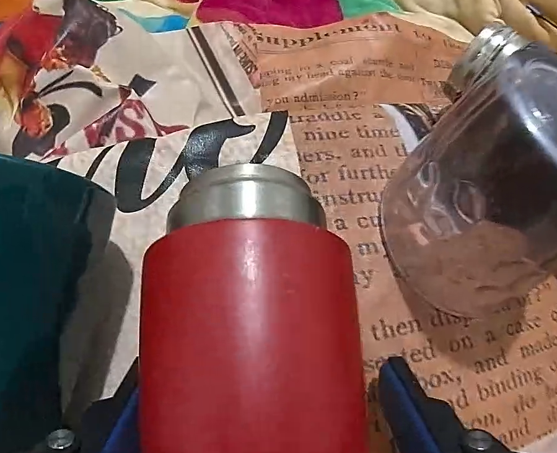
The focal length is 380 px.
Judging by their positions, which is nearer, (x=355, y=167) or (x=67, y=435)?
(x=67, y=435)

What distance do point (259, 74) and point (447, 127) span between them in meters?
0.232

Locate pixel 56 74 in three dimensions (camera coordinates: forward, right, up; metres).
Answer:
(0.236, -0.165, 0.119)

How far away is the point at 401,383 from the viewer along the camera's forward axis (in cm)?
9.5

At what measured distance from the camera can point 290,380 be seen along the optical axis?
7.2cm

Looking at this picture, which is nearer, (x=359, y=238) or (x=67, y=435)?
(x=67, y=435)

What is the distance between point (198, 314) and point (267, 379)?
0.020 metres

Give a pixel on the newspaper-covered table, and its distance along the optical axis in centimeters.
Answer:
[487, 363], 12.7 centimeters

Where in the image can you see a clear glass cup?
[506,202]

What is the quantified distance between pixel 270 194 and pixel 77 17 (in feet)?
0.893

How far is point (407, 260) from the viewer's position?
0.134 metres

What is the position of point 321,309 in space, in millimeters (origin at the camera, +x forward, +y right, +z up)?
(82, 10, -18)

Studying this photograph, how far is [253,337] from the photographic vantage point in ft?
0.246

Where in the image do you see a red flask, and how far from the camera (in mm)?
[252,394], 69 mm

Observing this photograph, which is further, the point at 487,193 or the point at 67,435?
the point at 487,193

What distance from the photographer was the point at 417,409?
0.082 meters

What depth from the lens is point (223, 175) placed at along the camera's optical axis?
9.8 centimetres

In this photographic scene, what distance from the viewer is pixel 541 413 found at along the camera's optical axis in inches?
4.65

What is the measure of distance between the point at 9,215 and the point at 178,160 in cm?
8.9

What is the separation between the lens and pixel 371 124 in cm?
17.1
